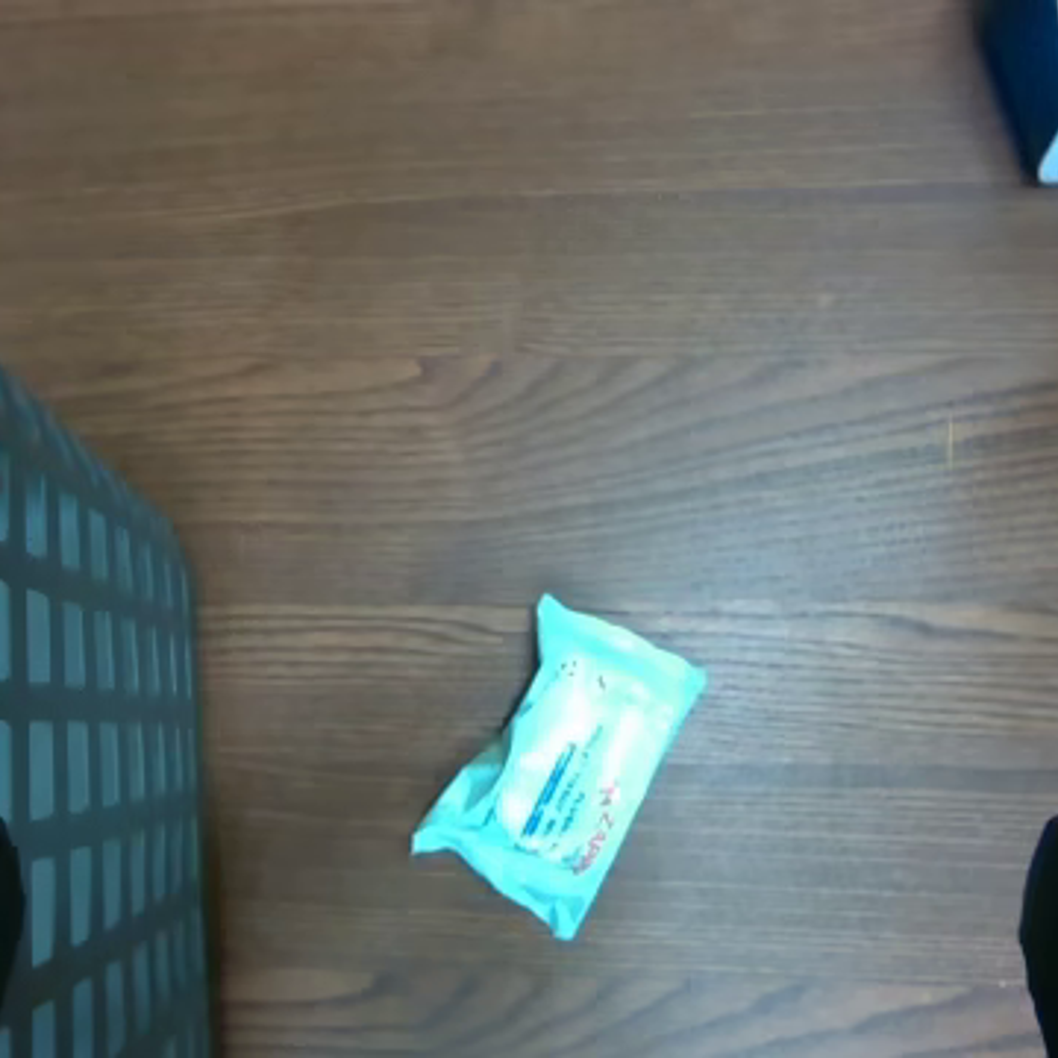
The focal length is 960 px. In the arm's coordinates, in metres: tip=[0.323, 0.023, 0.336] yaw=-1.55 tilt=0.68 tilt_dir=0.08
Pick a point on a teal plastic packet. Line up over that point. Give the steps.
Teal plastic packet: at (533, 812)
Going straight down, the gripper lands at: (536, 778)
Error right in the picture ≈ -0.001 m
Error up in the picture ≈ -0.014 m
Picture right, in the arm's axes = (cos(yaw), sin(yaw)) = (cos(-1.55), sin(-1.55)) = (0.021, -1.000)
Picture up, in the arm's axes = (-sin(yaw), cos(yaw)) = (1.000, 0.021)
Move = error right * picture right + error up * picture up = -0.001 * (0.021, -1.000) + (-0.014) * (1.000, 0.021) = (-0.014, 0.001) m
Target = tip + move = (0.323, 0.023) + (-0.014, 0.001) = (0.309, 0.024) m
Length of the move = sqrt((-0.014)^2 + 0.001^2) = 0.014 m
Lined up before the move (within 0.02 m)? 0.014 < 0.02, so yes
